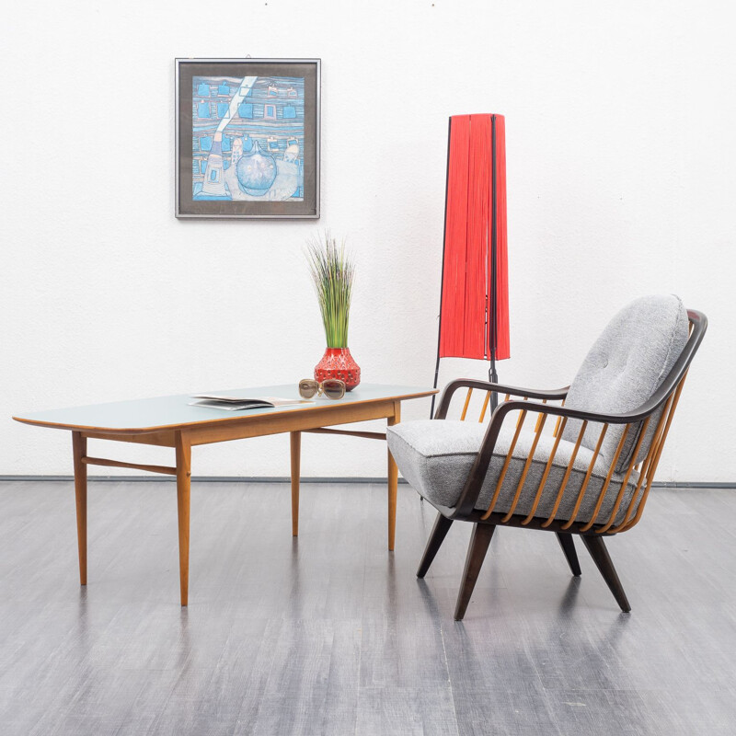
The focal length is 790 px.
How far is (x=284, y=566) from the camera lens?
2.52 m

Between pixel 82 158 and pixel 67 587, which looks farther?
pixel 82 158

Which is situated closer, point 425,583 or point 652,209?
point 425,583

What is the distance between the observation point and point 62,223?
374cm

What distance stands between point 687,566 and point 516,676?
108 centimetres

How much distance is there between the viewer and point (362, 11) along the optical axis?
367 centimetres

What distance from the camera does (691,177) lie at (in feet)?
12.1

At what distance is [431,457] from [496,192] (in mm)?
1574

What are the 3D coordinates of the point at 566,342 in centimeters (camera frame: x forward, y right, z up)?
(377, 94, 12)

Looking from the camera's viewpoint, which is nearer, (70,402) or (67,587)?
(67,587)

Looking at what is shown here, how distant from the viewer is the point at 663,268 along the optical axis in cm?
373

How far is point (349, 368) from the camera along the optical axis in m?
2.74

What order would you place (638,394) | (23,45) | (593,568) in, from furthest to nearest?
(23,45), (593,568), (638,394)

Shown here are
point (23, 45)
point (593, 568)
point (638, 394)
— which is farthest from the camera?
point (23, 45)

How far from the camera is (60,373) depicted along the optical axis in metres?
3.79

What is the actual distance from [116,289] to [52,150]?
2.33 feet

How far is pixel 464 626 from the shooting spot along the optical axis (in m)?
2.03

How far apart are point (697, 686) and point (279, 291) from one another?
102 inches

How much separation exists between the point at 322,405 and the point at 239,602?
60 centimetres

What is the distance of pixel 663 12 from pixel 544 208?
1035 mm

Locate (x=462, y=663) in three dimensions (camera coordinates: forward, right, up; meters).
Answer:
(1.80, 0.21, -0.67)

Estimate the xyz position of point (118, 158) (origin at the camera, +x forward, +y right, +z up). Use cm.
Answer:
(372, -118, 98)

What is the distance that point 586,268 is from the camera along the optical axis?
12.3ft
